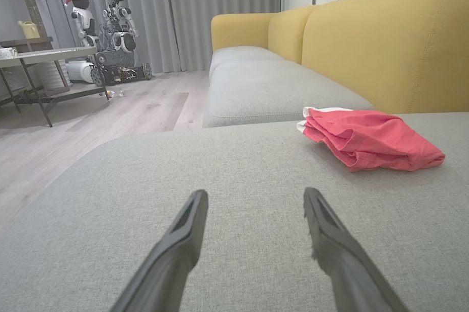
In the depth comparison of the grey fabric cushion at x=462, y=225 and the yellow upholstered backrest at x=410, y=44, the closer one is the grey fabric cushion.
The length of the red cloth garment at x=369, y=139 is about seventeen centimetres.
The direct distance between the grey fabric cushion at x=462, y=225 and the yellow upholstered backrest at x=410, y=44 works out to sixty-four centimetres.
